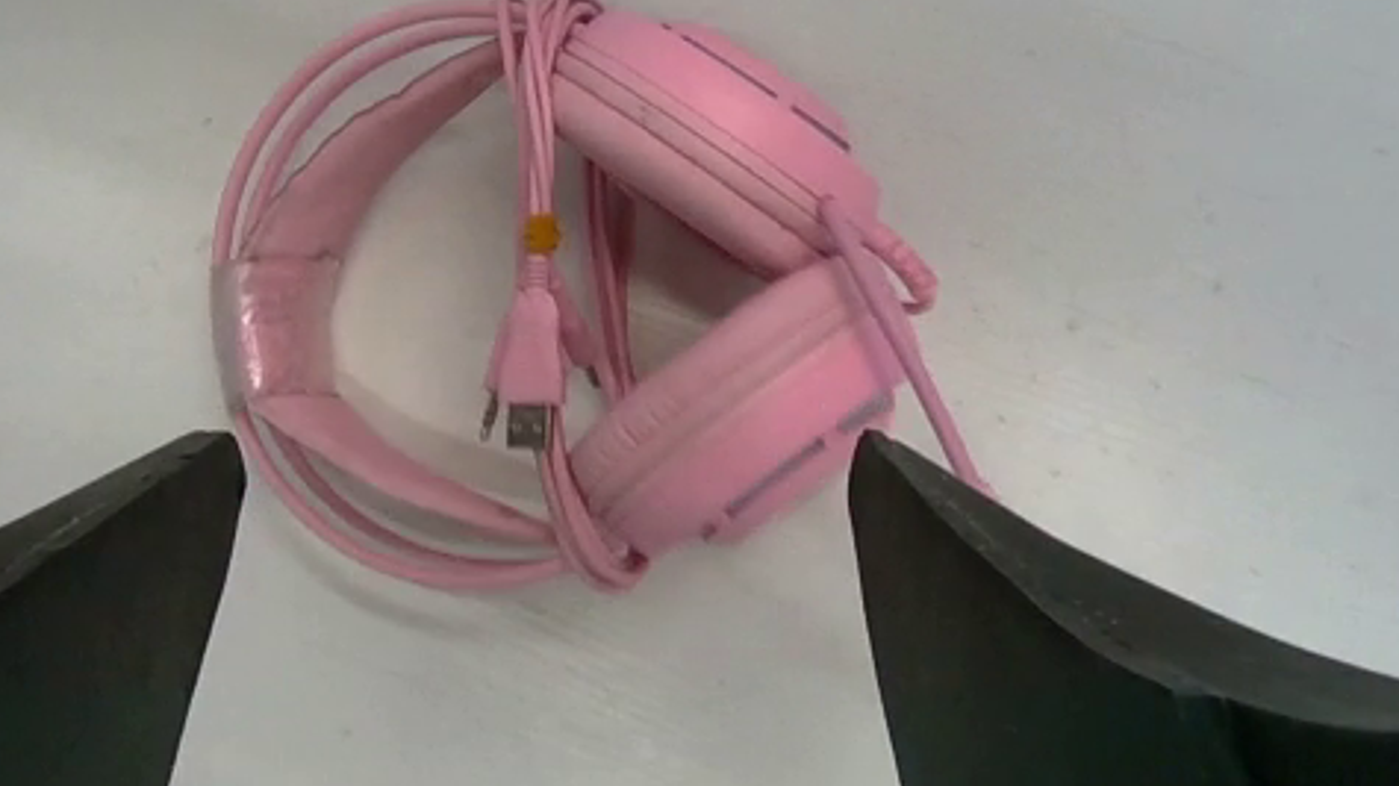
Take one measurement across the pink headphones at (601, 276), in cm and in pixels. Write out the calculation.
Actual span ≈ 20.5 cm
Edge pixels: (226, 370), (875, 208)
Span in pixels = sqrt((875 - 226)^2 + (370 - 208)^2) = 669 px
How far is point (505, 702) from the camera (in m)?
0.384
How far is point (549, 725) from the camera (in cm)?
38.1
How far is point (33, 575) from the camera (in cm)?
9.6
